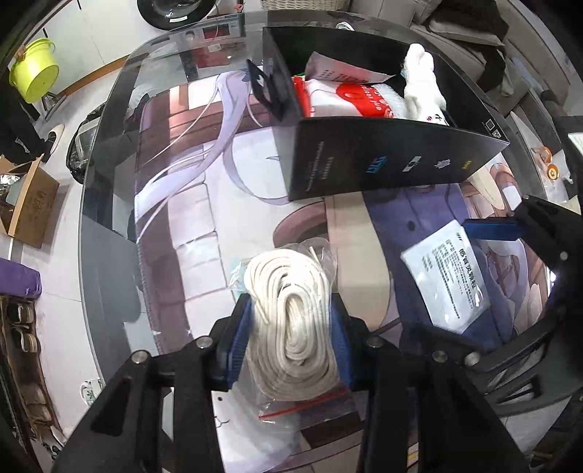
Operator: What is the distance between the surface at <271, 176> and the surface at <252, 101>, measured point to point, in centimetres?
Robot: 8.5cm.
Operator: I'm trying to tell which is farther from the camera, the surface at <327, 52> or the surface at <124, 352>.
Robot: The surface at <327, 52>.
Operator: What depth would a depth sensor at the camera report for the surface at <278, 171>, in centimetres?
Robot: 15.0cm.
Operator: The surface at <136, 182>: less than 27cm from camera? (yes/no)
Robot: Yes.
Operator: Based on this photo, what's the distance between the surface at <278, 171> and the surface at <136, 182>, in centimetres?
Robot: 11.4cm.
